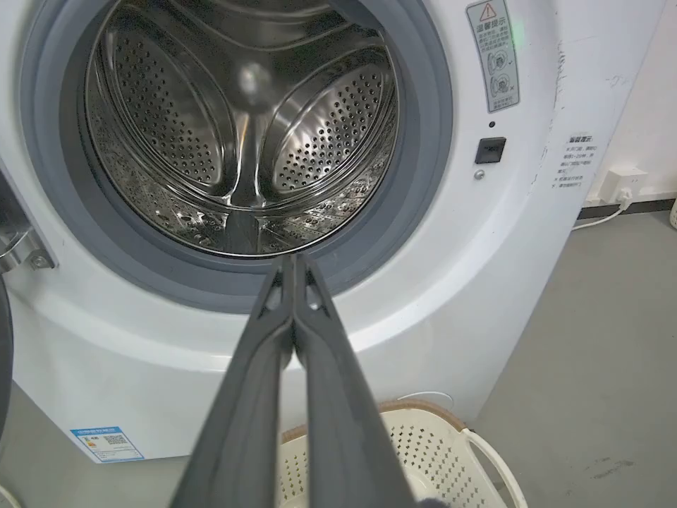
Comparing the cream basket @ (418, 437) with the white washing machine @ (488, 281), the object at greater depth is the cream basket.
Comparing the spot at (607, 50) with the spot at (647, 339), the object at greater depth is the spot at (647, 339).
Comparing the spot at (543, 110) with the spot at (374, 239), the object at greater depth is the spot at (374, 239).
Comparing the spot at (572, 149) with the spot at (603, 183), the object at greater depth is the spot at (603, 183).
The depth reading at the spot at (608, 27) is two hundred forty-three millimetres.
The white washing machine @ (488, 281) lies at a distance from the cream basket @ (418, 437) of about two hundred sixty-seven millimetres.
